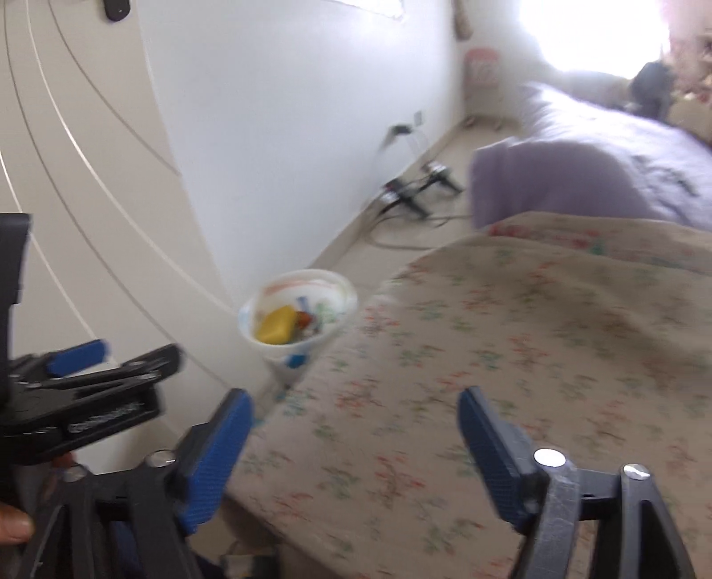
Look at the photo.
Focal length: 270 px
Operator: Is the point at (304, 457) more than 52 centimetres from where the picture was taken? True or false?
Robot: False.
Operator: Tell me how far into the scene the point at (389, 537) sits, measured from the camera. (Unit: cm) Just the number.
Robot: 21.7
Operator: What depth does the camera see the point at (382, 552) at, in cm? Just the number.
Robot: 20.4
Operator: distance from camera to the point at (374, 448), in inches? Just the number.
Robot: 11.7
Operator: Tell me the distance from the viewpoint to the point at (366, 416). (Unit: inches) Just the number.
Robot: 13.1
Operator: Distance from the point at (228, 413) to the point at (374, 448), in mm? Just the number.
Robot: 252
